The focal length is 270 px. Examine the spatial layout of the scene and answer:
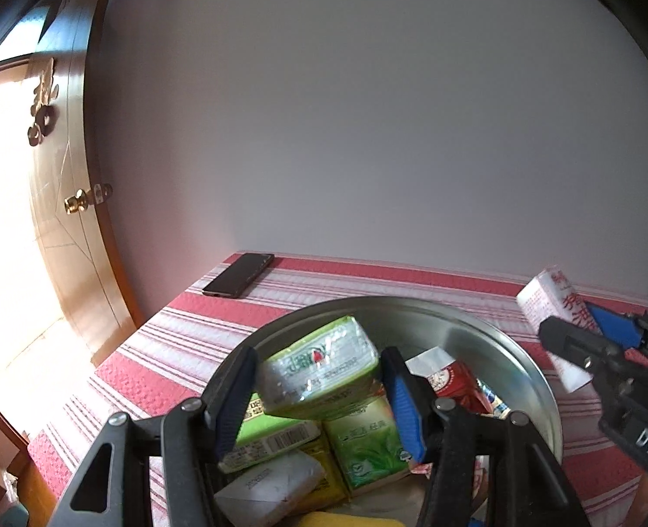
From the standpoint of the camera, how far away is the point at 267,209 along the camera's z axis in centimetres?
52.7

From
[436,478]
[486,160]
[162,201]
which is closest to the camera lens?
[436,478]

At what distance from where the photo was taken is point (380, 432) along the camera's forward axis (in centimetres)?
15.7

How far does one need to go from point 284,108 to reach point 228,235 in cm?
30.6

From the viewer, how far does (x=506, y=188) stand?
1.236ft

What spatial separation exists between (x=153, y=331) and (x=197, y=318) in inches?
2.87

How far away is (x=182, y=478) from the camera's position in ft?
0.129

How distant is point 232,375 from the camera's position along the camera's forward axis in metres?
0.090

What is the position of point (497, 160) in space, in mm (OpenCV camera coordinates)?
(297, -182, 363)

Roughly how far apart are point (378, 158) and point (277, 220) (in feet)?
0.763

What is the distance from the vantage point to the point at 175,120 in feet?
1.602

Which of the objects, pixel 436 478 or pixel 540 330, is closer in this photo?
pixel 436 478

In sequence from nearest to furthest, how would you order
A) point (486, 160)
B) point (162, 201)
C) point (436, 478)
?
point (436, 478)
point (486, 160)
point (162, 201)

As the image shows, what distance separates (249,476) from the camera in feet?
0.380

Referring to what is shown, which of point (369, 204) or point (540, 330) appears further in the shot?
point (369, 204)

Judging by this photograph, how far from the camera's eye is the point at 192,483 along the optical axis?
0.127 feet

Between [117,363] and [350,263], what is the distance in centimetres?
42.4

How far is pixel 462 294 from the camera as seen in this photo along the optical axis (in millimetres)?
376

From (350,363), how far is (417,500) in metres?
0.145

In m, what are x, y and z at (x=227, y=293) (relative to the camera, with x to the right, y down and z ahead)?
(-0.154, 0.046, 0.402)

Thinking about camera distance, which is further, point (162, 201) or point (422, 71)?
point (162, 201)

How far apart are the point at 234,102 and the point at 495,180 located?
1.670 ft

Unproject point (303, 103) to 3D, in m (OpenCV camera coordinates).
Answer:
(-0.035, -0.288, 0.417)
